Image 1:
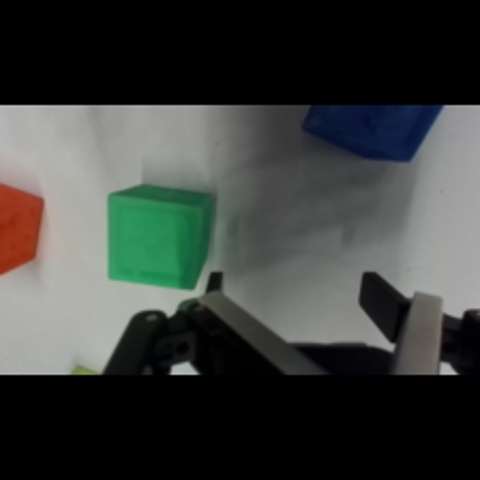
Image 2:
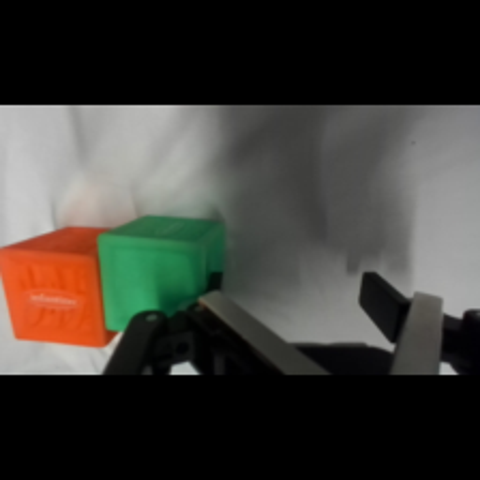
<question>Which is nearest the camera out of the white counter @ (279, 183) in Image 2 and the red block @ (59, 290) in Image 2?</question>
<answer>red block</answer>
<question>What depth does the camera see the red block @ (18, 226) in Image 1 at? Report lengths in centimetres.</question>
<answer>18.1</answer>
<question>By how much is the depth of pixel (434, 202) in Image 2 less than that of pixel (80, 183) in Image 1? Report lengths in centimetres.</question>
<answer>3.3</answer>
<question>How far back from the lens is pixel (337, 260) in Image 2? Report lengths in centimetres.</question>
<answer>17.2</answer>
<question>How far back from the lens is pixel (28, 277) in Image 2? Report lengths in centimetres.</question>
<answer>13.4</answer>
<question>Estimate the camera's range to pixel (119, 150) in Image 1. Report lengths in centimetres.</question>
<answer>18.6</answer>
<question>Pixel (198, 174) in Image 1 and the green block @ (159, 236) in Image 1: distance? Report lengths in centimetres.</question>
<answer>6.5</answer>
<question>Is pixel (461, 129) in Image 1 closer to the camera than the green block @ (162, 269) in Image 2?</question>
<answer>no</answer>
